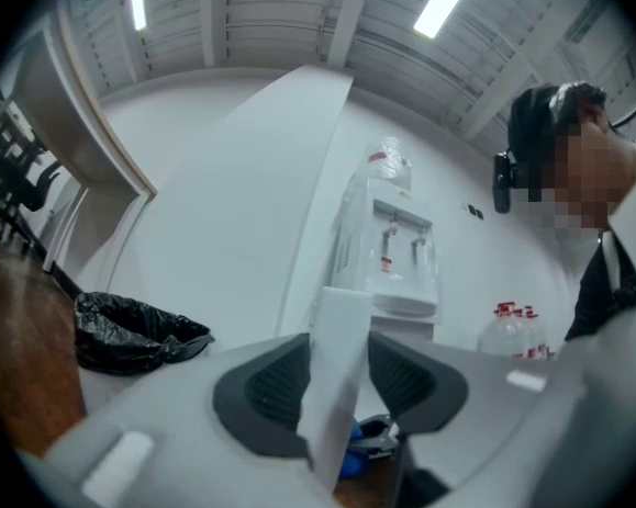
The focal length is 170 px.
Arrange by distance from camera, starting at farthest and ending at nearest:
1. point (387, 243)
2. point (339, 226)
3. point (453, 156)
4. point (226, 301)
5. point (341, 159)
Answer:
point (453, 156) > point (341, 159) > point (339, 226) > point (387, 243) > point (226, 301)

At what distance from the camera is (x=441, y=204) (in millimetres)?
996

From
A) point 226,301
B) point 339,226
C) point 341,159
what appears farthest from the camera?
point 341,159

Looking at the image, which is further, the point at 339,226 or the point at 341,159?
the point at 341,159

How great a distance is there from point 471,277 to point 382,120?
1.599m

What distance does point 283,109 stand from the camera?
694mm

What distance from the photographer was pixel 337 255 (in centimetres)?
65.6

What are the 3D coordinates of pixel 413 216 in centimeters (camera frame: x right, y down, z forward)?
(32.1, -12.8, 50.2)

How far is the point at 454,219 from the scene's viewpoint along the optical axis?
38.22 inches

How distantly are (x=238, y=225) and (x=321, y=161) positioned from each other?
37.6 cm

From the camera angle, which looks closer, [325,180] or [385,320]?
[385,320]

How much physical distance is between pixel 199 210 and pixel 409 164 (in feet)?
2.906

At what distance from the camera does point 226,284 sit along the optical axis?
1.257ft

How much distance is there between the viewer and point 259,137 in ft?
1.919

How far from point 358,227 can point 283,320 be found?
427 millimetres

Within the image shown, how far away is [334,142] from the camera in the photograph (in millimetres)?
1007

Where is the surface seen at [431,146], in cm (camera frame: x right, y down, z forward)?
(112.9, -110.9, 129.3)

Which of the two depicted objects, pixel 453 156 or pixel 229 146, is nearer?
pixel 229 146

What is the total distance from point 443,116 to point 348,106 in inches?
54.87

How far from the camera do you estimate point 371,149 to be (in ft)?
2.367

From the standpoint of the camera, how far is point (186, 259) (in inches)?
15.12

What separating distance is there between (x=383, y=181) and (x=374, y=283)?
1.178 ft

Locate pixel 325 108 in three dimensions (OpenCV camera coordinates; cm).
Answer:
(2.9, -82.2, 75.5)
